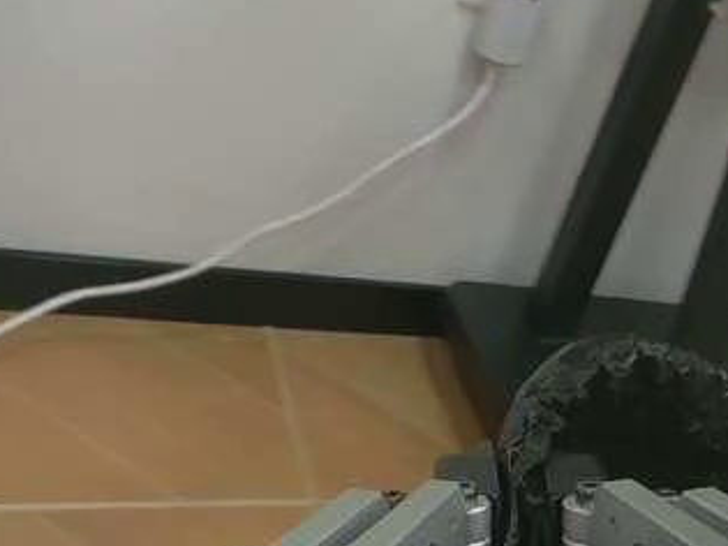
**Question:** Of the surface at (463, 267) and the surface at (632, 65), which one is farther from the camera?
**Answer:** the surface at (463, 267)

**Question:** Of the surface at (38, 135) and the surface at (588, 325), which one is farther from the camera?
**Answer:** the surface at (588, 325)

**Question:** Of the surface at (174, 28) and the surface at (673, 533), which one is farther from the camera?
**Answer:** the surface at (174, 28)

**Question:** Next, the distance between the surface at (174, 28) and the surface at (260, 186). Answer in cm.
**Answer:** 16 cm

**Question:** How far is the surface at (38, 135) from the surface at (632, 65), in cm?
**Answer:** 49 cm

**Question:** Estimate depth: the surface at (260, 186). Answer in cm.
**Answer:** 83 cm

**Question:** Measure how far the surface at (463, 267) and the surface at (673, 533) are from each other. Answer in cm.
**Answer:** 78 cm

